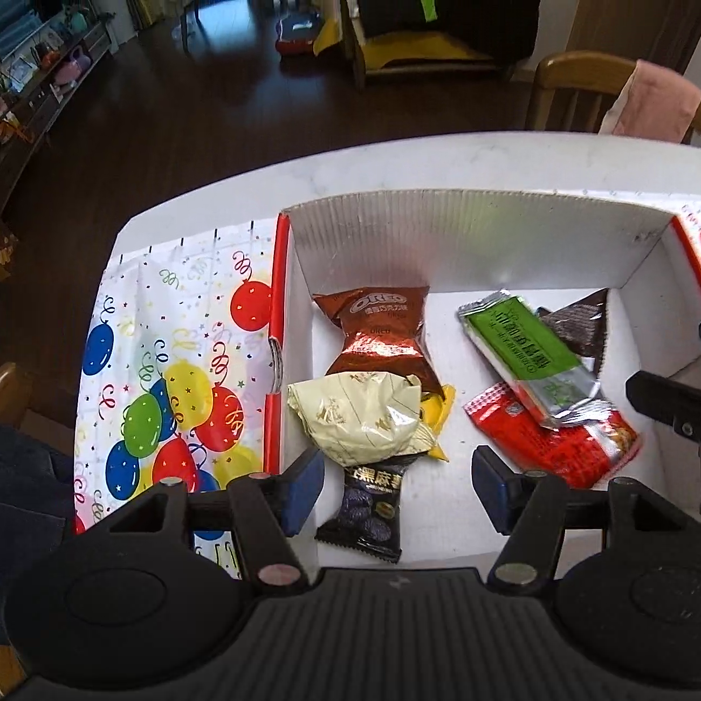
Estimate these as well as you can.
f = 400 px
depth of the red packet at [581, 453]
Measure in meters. 0.243
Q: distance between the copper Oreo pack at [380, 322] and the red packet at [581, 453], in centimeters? 15.8
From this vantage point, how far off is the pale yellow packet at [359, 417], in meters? 0.217
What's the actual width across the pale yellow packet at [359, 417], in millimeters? 65
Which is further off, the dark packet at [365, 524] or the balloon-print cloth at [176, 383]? balloon-print cloth
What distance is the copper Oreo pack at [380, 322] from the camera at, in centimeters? 25.7
